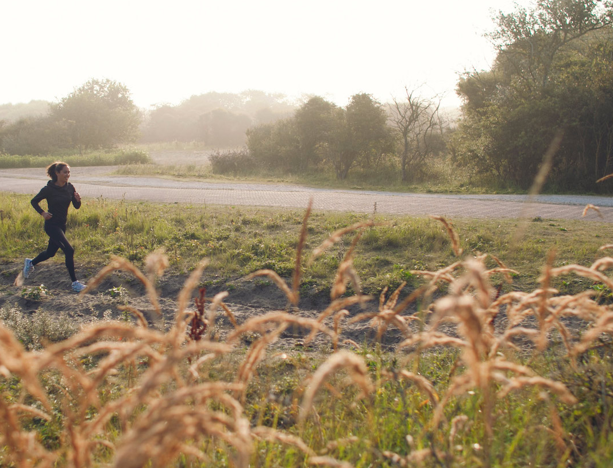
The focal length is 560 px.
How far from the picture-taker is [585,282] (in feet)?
20.2

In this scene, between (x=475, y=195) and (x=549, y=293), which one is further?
(x=475, y=195)

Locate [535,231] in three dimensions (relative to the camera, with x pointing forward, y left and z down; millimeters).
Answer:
(8767, -3562, -39)

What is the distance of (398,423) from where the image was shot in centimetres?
259

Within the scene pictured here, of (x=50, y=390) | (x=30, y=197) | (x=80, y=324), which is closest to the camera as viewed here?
(x=50, y=390)

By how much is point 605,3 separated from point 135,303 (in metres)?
23.6

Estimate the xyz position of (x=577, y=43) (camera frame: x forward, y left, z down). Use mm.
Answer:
(25994, -12431, -8705)

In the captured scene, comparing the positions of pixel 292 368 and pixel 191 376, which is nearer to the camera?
pixel 191 376

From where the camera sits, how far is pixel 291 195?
53.2 ft

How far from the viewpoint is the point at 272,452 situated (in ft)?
7.18

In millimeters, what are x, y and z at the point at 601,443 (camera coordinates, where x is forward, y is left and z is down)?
(2042, -1072, 761)

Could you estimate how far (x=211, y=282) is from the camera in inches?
282

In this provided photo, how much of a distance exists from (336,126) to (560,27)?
396 inches

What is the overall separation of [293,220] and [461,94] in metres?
18.8

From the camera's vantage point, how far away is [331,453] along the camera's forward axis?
2.32 m

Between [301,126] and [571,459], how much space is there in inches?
1015

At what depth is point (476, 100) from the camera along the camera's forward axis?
2596 cm

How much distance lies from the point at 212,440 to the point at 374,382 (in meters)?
1.28

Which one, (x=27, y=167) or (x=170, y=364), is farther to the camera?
(x=27, y=167)

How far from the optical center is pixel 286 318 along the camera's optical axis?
1.42m

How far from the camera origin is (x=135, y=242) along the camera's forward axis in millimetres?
9182

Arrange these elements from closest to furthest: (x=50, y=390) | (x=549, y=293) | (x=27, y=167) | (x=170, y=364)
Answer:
(x=170, y=364) → (x=549, y=293) → (x=50, y=390) → (x=27, y=167)

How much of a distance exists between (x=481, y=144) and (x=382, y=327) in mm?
19379
